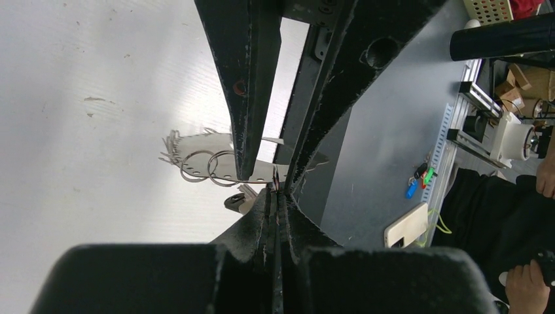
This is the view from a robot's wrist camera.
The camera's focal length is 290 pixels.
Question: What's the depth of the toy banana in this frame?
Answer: There isn't a toy banana in this view.

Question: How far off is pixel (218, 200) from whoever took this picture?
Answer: Estimated at 38.3 centimetres.

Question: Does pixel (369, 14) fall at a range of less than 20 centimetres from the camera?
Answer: yes

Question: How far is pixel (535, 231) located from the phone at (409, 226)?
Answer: I get 42.8 centimetres.

